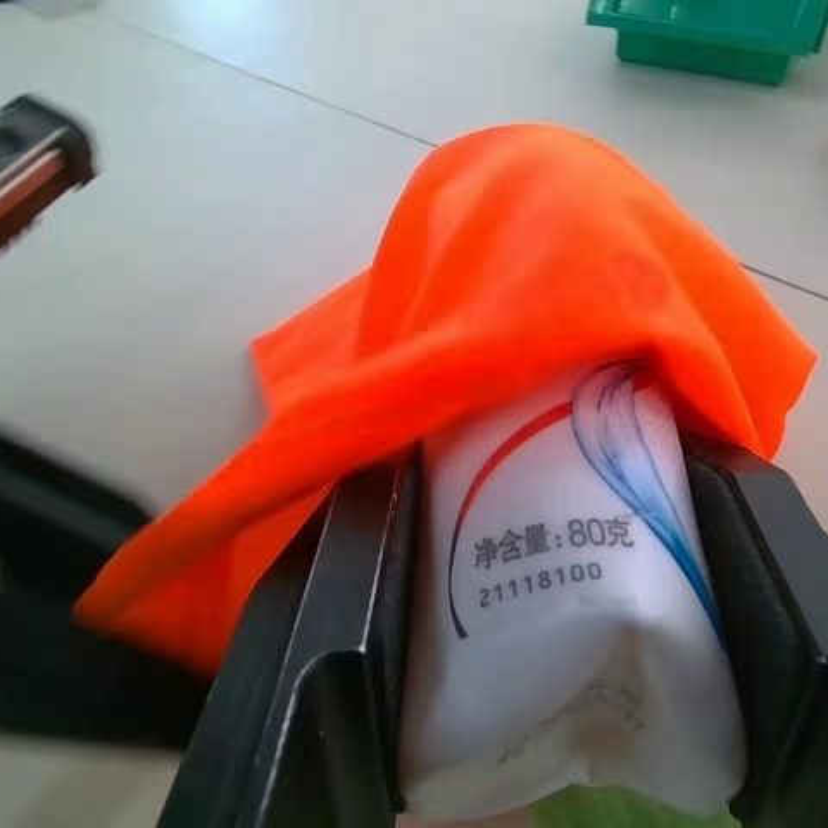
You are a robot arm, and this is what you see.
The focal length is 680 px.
Operator: how long the white tube near (561, 604) is?
Robot: 0.042 m
Operator: How far into the scene is the white tube near (561, 604), counting from the camera?
Robot: 0.059 m
Operator: To pick up the white tube near (561, 604), how wide is it across?
Robot: 0.029 m
Operator: Find the distance between the orange pouch near (518, 292) and the white tube near (561, 604).
Robot: 0.037 m
